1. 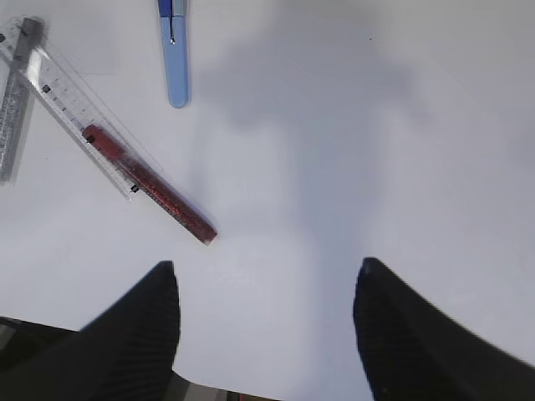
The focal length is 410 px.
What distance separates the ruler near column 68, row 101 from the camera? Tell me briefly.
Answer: Close to 323 mm.
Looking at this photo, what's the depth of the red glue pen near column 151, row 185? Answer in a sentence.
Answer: The camera is 321 mm from the red glue pen near column 151, row 185.
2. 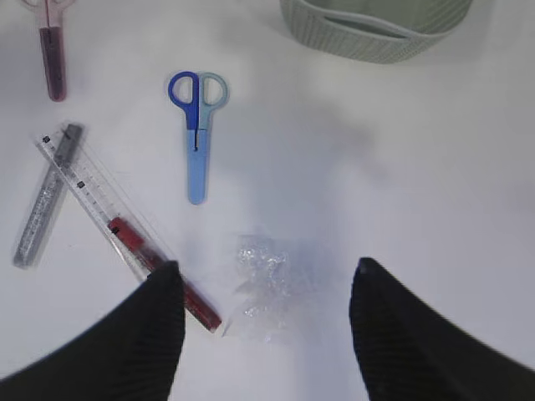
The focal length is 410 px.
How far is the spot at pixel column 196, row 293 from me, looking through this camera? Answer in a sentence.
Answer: The depth is 362 mm.
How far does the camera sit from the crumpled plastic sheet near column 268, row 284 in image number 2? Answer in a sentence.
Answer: The camera is 367 mm from the crumpled plastic sheet near column 268, row 284 in image number 2.
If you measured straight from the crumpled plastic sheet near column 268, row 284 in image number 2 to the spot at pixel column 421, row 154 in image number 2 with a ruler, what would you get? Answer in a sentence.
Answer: My estimate is 187 mm.
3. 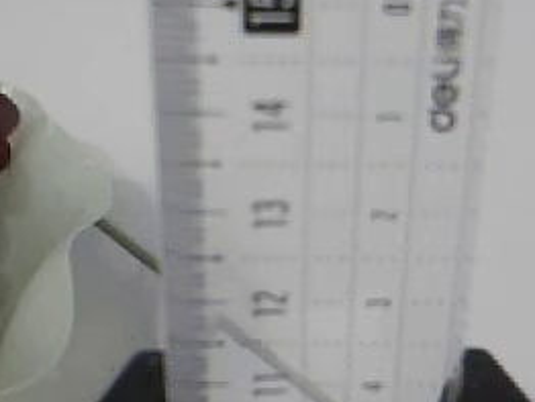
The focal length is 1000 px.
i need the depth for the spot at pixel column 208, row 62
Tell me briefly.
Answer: Approximately 88 mm.
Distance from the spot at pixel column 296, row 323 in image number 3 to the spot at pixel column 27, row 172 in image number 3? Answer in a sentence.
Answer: I get 290 mm.
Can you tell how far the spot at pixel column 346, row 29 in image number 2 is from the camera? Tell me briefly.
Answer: 318 mm from the camera.
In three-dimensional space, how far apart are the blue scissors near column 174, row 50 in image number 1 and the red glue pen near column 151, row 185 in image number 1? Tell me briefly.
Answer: Somewhere around 106 mm.
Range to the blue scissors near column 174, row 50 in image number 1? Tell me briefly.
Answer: Depth: 318 mm.
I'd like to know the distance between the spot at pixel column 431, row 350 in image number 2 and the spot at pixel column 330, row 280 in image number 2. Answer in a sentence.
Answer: They're about 303 mm apart.
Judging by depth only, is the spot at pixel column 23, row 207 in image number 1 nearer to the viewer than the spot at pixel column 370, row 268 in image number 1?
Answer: No.
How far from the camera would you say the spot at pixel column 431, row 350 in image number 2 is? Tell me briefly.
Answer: 74 mm from the camera.
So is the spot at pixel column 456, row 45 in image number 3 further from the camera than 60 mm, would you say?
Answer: Yes.
